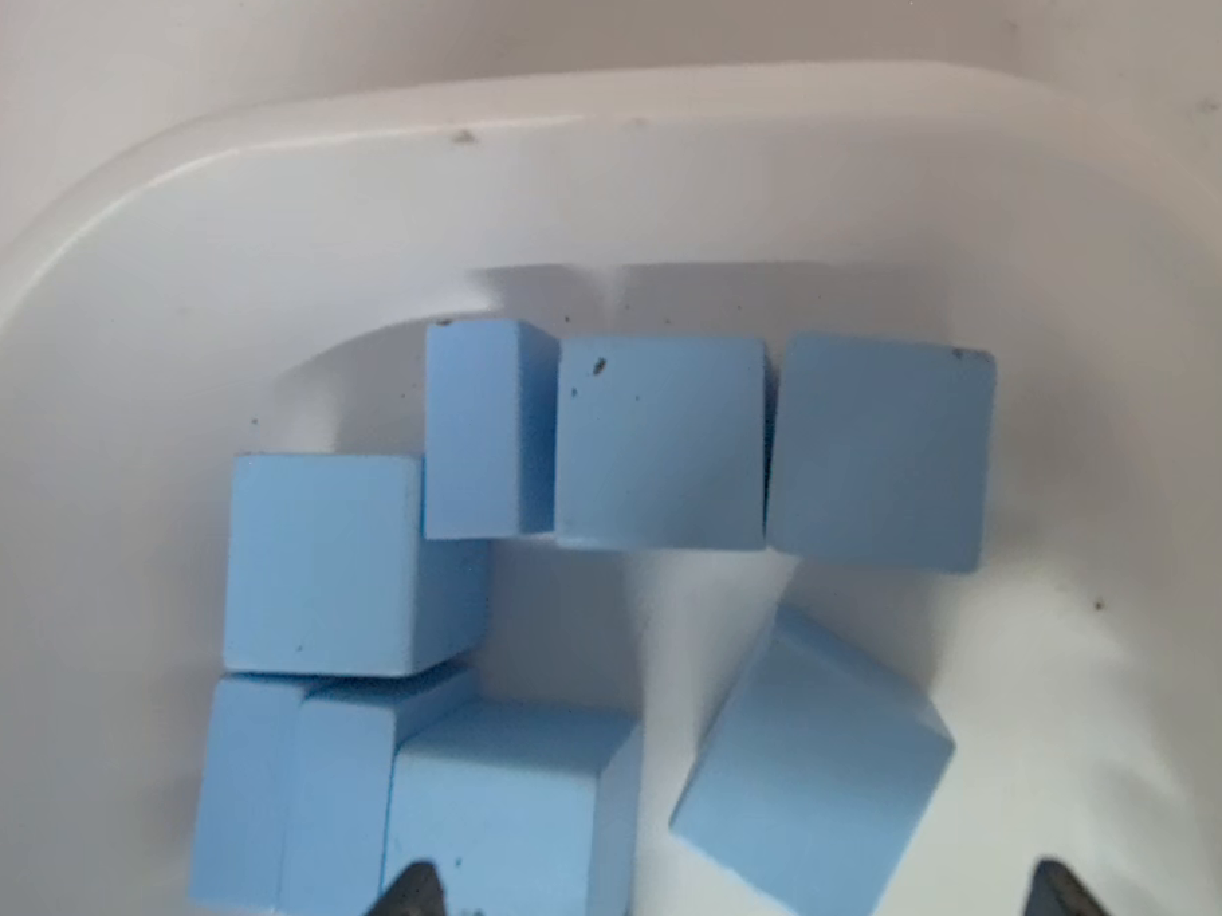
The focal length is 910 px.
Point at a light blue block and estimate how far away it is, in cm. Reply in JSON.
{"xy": [828, 747], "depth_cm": 12.4}
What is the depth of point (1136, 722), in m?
0.138
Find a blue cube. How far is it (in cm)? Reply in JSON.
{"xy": [345, 601], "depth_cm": 13.2}
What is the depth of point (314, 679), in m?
0.134
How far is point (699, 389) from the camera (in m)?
0.129
